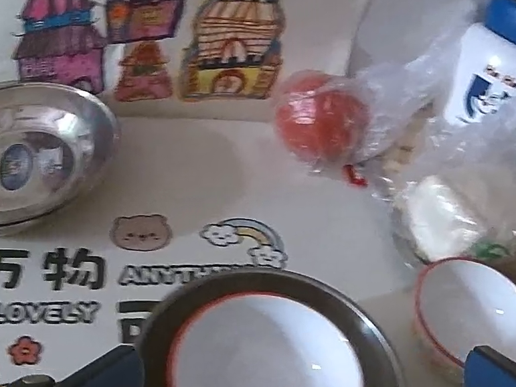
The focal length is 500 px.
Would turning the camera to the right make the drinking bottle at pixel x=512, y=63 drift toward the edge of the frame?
No
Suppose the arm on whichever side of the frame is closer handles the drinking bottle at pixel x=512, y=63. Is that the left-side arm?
No
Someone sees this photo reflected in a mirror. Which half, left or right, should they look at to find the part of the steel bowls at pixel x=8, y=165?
Right
